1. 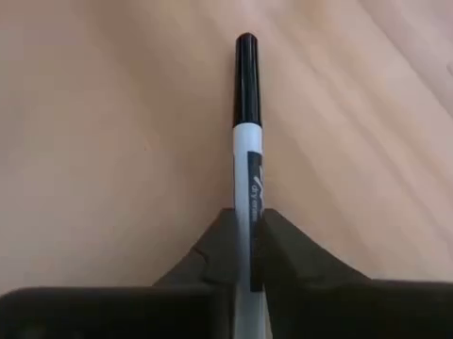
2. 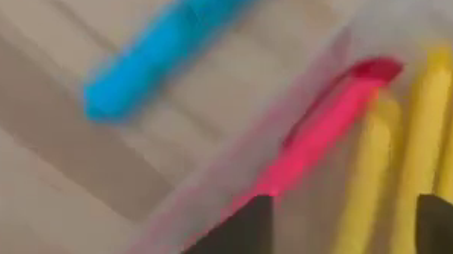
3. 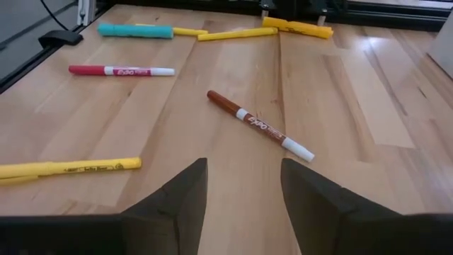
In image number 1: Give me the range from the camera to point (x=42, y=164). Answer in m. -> 0.108 metres
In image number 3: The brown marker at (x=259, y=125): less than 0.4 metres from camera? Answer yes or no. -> yes
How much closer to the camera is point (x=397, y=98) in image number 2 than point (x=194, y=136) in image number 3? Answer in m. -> 0.047 metres
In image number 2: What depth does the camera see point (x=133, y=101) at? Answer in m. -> 0.195 metres
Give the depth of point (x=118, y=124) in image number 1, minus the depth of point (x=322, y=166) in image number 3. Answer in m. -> -0.095 metres
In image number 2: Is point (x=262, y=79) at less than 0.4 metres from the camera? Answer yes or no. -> yes
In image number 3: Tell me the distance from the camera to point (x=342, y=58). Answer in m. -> 0.348 metres
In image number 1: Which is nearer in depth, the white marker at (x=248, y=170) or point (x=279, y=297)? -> point (x=279, y=297)
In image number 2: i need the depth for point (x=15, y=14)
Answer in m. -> 0.204 metres
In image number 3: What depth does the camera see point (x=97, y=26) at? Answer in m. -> 0.396 metres
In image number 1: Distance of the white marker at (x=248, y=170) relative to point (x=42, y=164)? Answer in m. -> 0.074 metres
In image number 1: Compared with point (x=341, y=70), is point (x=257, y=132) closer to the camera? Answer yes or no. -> yes
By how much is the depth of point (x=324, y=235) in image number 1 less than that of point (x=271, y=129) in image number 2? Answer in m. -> 0.066 metres
